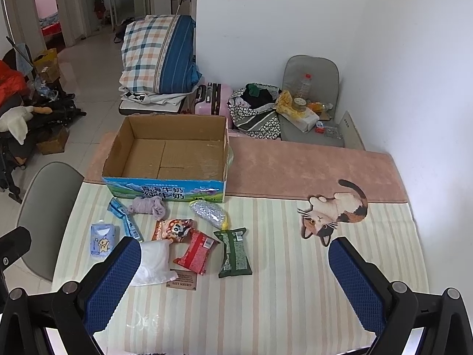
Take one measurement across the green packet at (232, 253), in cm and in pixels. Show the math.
Actual span ≈ 11.4 cm
Edges: (230, 228), (235, 276)
Span in the image = √((235 − 230)² + (276 − 228)²) = 48 px
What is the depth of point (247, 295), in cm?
47.0
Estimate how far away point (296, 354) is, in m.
0.380
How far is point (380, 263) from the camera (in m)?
0.528
